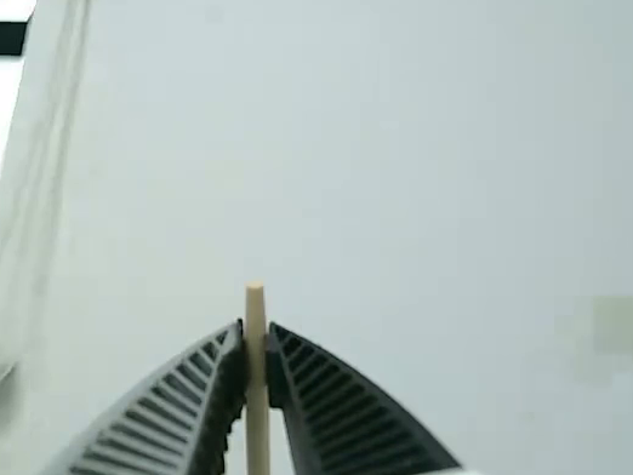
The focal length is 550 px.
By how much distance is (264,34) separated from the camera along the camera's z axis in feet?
1.73

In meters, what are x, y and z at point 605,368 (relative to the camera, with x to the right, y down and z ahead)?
(0.248, 0.113, 0.491)

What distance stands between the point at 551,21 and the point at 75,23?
449mm

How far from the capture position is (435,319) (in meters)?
0.49

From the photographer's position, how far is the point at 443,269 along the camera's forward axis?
498mm

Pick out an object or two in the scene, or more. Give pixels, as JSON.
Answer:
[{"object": "single chopstick", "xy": [257, 419]}]

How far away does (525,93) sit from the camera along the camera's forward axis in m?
0.52

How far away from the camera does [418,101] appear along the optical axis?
52.0cm

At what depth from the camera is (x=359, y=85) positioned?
0.52 metres

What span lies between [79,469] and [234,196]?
0.43 meters

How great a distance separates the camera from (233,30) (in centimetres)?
52.7

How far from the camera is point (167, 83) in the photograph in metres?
0.52

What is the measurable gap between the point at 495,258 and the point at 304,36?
0.27 metres

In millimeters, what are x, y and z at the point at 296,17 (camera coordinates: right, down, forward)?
(-19, -211, 529)

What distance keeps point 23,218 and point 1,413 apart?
0.560 feet
